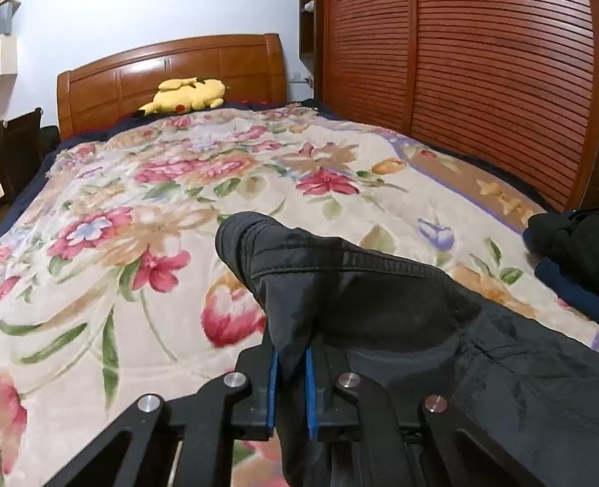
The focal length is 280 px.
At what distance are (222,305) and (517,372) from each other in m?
0.33

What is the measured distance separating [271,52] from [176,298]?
1769mm

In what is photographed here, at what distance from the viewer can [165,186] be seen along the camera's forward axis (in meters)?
0.64

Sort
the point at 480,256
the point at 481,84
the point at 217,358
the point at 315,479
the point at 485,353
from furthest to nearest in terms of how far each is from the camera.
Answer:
1. the point at 481,84
2. the point at 480,256
3. the point at 217,358
4. the point at 485,353
5. the point at 315,479

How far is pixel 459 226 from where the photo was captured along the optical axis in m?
0.46

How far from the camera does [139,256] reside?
40.3 cm

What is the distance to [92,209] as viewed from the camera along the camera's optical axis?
21.61 inches

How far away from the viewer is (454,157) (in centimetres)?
64.8

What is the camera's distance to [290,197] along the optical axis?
1.818 ft

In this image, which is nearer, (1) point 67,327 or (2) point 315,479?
(2) point 315,479

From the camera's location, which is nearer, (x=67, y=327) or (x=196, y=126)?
(x=67, y=327)

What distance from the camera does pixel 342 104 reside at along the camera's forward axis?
1331 millimetres

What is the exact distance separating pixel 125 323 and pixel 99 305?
0.06 m

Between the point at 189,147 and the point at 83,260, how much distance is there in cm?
68.2

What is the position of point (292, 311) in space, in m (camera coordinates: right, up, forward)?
(-0.002, -0.024, 0.098)

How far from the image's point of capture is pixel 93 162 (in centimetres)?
88.3

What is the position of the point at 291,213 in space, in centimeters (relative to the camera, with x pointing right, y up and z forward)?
(-1.5, 5.4, 50.3)

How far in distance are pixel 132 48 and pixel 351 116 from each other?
1.39m

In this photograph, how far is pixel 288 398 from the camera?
9.2 cm

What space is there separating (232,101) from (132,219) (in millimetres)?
1185

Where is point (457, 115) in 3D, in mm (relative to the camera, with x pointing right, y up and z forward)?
(517, 420, 746)

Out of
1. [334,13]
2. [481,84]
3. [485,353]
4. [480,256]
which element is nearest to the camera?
[485,353]

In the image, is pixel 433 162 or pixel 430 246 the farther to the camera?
pixel 433 162
